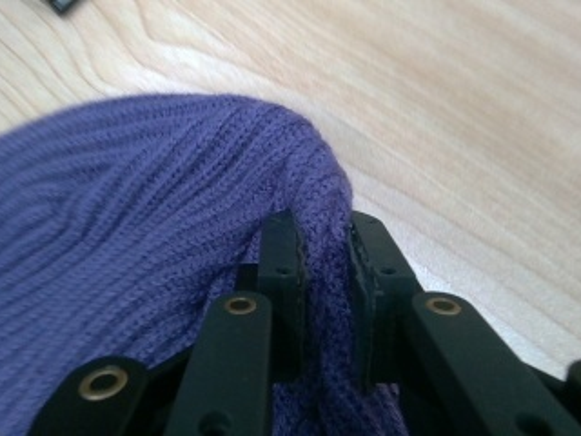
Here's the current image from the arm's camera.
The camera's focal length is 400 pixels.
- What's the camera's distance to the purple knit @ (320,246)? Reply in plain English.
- Estimated at 3.7 inches.
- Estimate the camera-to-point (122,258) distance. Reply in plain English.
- Somewhere near 4.5 inches.
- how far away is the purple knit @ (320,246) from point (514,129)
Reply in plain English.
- Around 3.2 inches.
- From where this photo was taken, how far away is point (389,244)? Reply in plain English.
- 3.4 inches from the camera.
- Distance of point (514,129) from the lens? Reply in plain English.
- The camera is 5.0 inches from point (514,129).
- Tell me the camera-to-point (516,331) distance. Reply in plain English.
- Looks like 4.5 inches.
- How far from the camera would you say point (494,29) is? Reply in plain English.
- Close to 5.4 inches.
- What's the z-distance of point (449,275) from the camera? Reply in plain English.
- It's roughly 4.7 inches from the lens.
